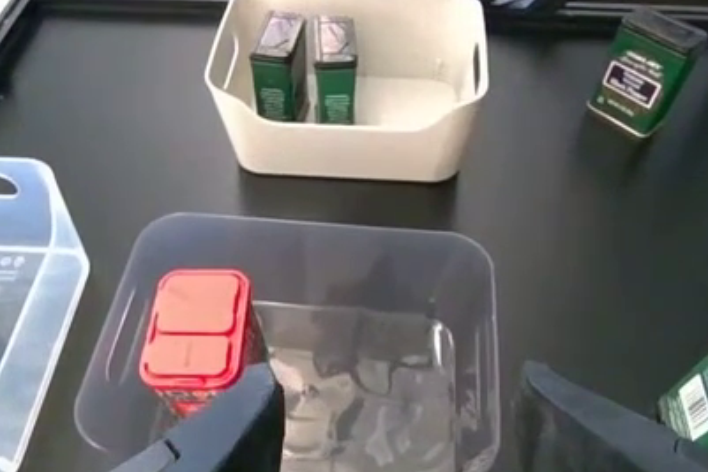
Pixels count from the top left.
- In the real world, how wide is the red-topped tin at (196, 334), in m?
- 0.050 m
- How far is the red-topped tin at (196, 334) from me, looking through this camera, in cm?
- 27.9 cm
